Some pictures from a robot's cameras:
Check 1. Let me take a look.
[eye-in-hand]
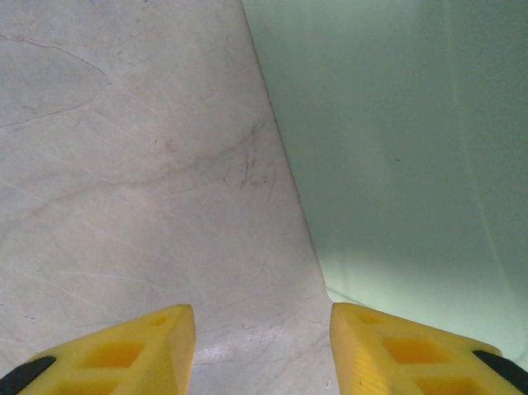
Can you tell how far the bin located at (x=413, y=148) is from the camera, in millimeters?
142 millimetres.
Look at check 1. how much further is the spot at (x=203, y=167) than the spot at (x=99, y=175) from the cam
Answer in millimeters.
31 millimetres.
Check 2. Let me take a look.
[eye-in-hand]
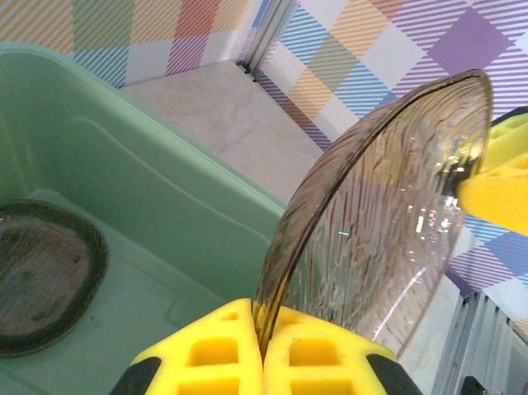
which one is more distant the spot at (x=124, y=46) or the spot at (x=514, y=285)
The spot at (x=514, y=285).
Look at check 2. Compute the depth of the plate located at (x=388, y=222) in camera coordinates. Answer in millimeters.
149 millimetres.
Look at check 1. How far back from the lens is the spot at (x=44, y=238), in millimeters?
175 millimetres.
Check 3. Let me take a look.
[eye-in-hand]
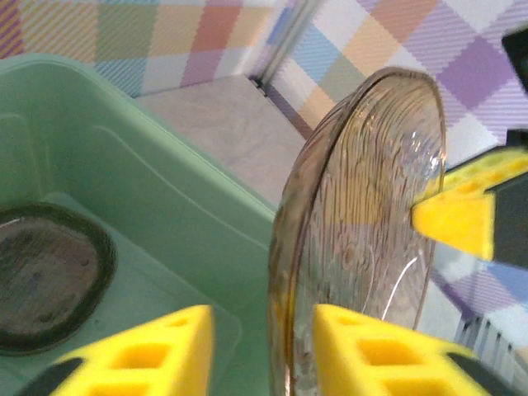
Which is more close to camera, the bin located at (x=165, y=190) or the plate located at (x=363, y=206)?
The plate.
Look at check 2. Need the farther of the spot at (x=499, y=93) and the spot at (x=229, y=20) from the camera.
The spot at (x=229, y=20).
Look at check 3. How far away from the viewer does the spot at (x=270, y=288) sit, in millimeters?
110 millimetres.
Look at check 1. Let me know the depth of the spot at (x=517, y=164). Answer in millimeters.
108 millimetres.
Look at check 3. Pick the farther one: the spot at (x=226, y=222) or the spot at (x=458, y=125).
The spot at (x=458, y=125).
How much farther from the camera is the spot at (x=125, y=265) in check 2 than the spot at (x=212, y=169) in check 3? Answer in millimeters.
92 millimetres.
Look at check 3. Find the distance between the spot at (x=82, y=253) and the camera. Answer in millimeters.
358 millimetres.
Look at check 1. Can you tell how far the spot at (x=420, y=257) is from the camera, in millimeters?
165 millimetres.
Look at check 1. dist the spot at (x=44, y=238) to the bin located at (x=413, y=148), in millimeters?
193 millimetres.
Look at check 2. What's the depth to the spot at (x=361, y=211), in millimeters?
135 millimetres.
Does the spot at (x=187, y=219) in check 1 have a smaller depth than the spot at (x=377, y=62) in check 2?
Yep.
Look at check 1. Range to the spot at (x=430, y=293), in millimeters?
172 millimetres.
